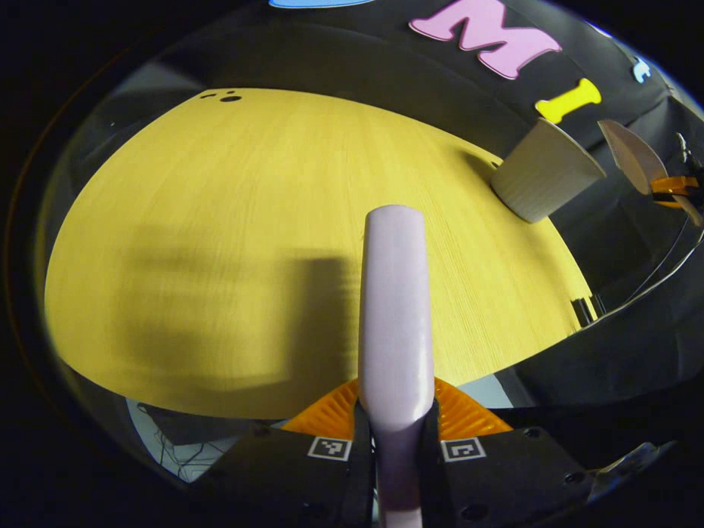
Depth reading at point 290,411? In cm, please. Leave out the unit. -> 13.4
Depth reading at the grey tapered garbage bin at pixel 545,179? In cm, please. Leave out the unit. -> 33.1
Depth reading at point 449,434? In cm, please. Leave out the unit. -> 6.8
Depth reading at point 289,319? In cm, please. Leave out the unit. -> 17.4
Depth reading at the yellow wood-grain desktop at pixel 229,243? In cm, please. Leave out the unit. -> 18.9
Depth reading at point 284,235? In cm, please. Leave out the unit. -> 21.0
